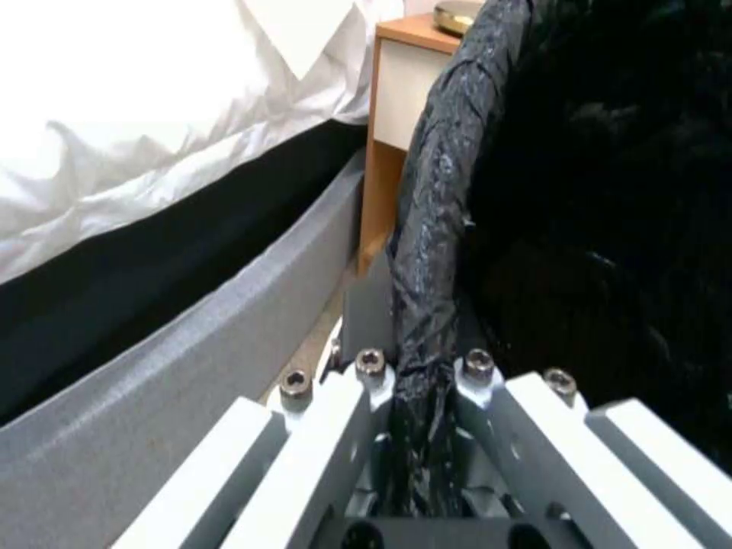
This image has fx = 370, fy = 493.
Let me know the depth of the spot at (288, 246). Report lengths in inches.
25.5 inches
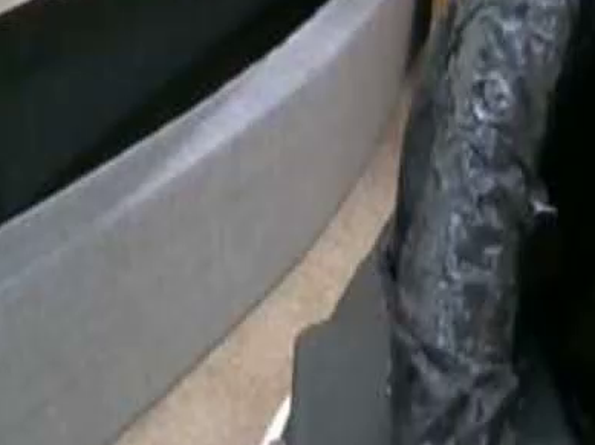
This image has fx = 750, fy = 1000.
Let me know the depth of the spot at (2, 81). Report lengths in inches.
21.6 inches
